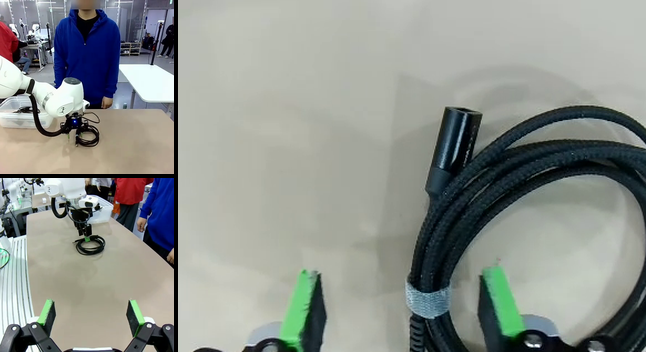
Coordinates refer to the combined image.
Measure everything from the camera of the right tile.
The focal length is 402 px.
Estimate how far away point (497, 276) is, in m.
0.137
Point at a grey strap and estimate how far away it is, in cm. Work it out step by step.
Pixel: (429, 300)
Opposite edges: (407, 299), (450, 303)
Span in the image = sqrt((450 - 407)^2 + (303 - 299)^2) = 43 px
Physical span: about 1.6 cm
Distance from the camera = focal length * physical span / span in the image = 402 * 1.6 / 43 = 15.0 cm
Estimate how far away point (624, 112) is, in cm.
15.0
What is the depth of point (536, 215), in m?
0.159
